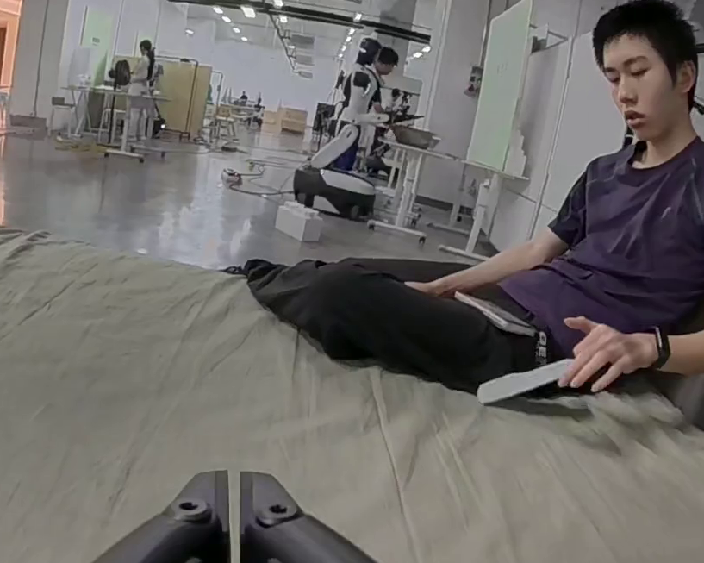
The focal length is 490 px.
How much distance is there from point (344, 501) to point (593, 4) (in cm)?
724.7

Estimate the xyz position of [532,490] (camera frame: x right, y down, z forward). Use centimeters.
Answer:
(21.3, 23.0, 50.7)

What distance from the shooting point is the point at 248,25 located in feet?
21.188

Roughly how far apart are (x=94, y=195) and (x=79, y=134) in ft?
9.771

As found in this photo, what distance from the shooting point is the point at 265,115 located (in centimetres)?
661.4

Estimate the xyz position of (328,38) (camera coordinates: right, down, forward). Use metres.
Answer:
(-0.213, -3.573, 6.684)

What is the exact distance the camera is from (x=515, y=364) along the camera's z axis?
722 mm

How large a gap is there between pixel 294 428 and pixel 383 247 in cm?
303.7

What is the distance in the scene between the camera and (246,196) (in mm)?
4350

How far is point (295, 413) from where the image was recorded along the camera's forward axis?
1.786 feet

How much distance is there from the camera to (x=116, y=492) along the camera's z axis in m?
0.350

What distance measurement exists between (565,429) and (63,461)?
628mm

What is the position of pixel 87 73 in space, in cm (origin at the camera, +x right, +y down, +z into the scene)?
(-378.0, -312.3, 603.8)

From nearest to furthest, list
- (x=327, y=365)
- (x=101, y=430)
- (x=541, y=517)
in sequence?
(x=101, y=430)
(x=541, y=517)
(x=327, y=365)

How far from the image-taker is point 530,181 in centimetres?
364.5

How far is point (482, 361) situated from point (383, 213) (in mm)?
3934

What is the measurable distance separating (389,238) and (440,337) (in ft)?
10.520

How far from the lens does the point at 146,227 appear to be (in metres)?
2.886

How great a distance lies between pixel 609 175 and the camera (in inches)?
36.35

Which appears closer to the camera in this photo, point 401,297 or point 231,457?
point 231,457

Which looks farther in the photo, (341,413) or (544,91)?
(544,91)

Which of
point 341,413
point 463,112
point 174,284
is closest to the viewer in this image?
point 341,413

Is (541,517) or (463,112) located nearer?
(541,517)
